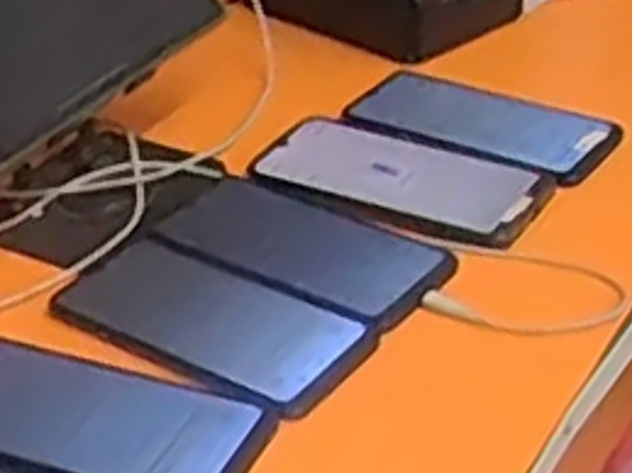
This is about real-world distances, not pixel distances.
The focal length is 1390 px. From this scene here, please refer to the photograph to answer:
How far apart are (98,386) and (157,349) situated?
36 millimetres

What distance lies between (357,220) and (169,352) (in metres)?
0.144

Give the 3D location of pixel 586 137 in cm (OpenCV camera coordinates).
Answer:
(17.1, -6.2, 87.0)

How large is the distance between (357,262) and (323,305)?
4.0 cm

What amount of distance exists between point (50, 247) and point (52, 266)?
2.1 centimetres

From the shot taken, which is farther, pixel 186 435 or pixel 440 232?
pixel 440 232

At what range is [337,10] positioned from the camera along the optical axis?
995mm

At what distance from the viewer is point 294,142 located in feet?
2.769

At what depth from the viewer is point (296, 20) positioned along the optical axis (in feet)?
3.300

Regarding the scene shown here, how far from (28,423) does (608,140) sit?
1.375 ft

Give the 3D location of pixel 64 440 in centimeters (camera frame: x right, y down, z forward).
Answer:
(-11.4, 9.2, 63.3)

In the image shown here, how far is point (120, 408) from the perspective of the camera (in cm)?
65.3

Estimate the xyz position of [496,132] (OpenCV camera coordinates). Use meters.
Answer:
(0.116, -0.066, 0.886)

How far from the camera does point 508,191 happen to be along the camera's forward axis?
814 millimetres

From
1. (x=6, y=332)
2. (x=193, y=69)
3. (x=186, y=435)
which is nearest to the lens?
(x=186, y=435)

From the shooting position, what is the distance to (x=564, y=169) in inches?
33.69

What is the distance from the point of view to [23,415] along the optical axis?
64.4 centimetres

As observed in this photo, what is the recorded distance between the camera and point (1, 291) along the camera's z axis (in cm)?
73.6

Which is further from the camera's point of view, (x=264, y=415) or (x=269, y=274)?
(x=269, y=274)

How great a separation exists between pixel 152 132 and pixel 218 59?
0.247 feet

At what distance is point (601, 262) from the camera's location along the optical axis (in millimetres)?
1383

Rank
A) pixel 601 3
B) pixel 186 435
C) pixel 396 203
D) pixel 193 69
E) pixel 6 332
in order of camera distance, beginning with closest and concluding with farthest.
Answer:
1. pixel 186 435
2. pixel 6 332
3. pixel 396 203
4. pixel 193 69
5. pixel 601 3
